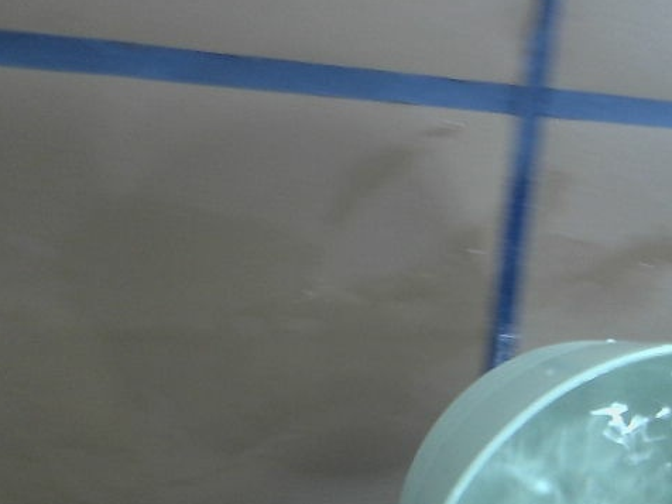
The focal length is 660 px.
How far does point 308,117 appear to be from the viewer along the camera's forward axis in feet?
0.673

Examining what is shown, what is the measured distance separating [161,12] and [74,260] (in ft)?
0.252

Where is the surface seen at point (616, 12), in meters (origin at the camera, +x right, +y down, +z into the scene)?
(0.098, -0.084, 0.225)

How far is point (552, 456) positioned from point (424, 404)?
57mm

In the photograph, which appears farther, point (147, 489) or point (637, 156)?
point (637, 156)

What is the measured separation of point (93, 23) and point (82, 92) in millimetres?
20

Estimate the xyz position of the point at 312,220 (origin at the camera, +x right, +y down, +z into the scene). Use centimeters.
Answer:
(-0.7, -1.0, 21.1)

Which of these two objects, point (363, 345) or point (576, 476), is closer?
point (576, 476)

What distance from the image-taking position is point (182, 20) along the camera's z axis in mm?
192

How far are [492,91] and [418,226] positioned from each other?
52 millimetres

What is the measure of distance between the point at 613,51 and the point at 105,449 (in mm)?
215

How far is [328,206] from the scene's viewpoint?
0.211 metres

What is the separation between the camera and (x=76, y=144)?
0.190 m

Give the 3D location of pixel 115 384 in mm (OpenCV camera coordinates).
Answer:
(-67, 40, 204)

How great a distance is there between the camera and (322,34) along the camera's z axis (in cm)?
20.2

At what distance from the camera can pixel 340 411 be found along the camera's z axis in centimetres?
22.3

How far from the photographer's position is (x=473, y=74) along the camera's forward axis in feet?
0.708

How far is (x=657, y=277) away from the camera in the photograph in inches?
9.70

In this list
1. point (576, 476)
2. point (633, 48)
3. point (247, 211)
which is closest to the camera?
point (576, 476)

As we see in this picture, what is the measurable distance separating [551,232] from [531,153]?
29mm

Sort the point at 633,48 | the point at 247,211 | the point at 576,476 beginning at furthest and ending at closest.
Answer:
the point at 633,48, the point at 247,211, the point at 576,476

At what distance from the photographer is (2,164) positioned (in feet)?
0.613

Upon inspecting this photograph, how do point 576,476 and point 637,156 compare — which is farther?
point 637,156
